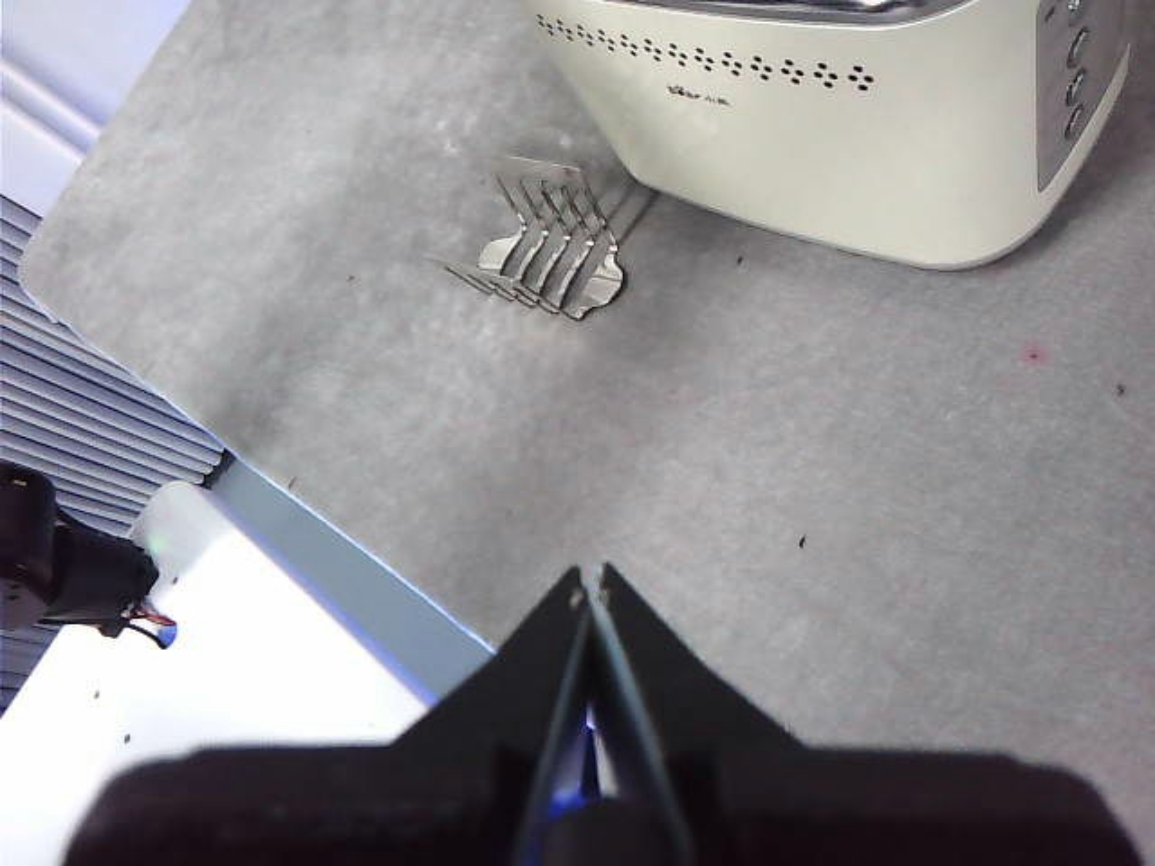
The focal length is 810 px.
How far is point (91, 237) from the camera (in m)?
0.813
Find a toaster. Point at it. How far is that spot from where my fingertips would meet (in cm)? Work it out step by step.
Where the fingertips would meet: at (598, 625), depth ≈ 12.3 cm
Toaster: at (849, 147), depth ≈ 32.9 cm
Forward = object depth − fingertip depth = 32.9 − 12.3 = 20.6 cm
Right of the fingertips ≈ 10.2 cm
Down from the fingertips ≈ -14.4 cm
Total distance = √(forward² + right² + down²) = √(20.6² + 10.2² + (-14.4)²) = 27.1 cm
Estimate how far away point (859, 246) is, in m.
0.404
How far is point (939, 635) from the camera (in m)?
0.349
